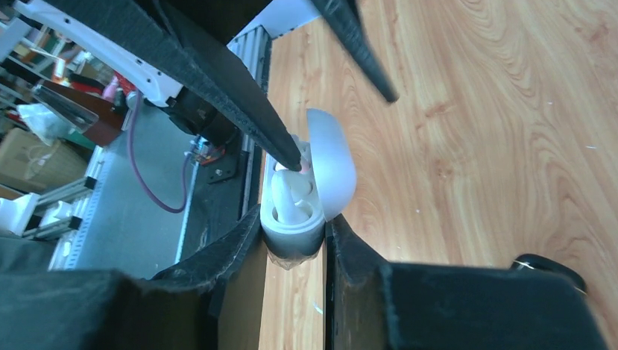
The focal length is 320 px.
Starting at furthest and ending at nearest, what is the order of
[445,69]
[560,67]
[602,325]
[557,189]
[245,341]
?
[445,69] → [560,67] → [557,189] → [602,325] → [245,341]

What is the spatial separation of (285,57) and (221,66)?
56.4 centimetres

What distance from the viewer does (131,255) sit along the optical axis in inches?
24.00

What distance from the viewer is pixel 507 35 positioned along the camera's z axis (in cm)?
41.4

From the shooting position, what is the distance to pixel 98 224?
726 mm

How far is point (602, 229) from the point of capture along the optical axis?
28.2 cm

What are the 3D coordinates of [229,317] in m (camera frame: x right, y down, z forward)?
(-0.018, 0.033, 0.074)

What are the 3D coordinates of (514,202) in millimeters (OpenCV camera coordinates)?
(209, 28, 326)

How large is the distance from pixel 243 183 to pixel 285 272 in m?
0.183

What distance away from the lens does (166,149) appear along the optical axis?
722 mm

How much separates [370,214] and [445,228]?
0.293 ft

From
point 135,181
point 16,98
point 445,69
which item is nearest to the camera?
point 445,69

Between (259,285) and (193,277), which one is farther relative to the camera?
(259,285)

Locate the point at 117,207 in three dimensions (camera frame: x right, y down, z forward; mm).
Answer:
(-436, 75, 716)

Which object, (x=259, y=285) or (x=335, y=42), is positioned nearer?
(x=259, y=285)

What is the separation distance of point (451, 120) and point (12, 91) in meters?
4.048

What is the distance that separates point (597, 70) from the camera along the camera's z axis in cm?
34.2

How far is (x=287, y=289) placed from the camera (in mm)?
411

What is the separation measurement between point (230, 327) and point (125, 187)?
78.2 cm

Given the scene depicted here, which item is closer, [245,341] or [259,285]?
[245,341]

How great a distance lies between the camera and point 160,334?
0.158 feet

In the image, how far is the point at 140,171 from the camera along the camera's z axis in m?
0.740

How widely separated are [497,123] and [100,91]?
105.5 cm
